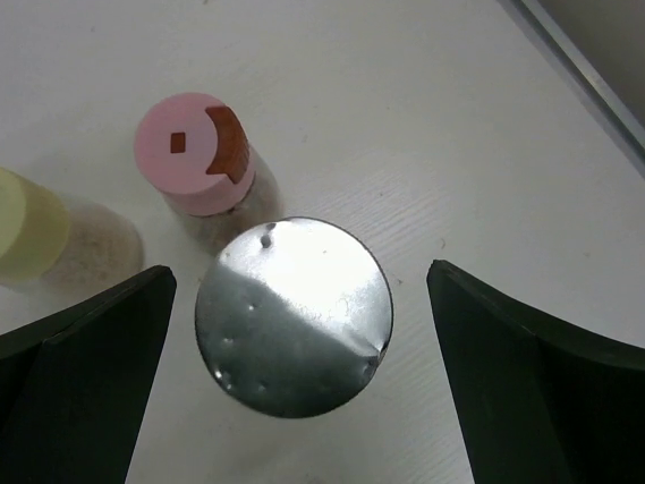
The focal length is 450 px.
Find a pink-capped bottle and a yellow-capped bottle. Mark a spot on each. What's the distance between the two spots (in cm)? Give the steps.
Pink-capped bottle: at (195, 154), depth ≈ 18.4 cm
Yellow-capped bottle: at (24, 237), depth ≈ 18.0 cm
Gap in the image plane ≈ 7.7 cm
Depth gap = 18.4 - 18.0 = 0.4 cm
Total distance = √(gap in the image plane² + depth gap²) = √(7.7² + 0.4²) = 7.7 cm
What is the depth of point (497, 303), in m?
0.102
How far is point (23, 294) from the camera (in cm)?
27.7
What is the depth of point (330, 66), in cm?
31.7
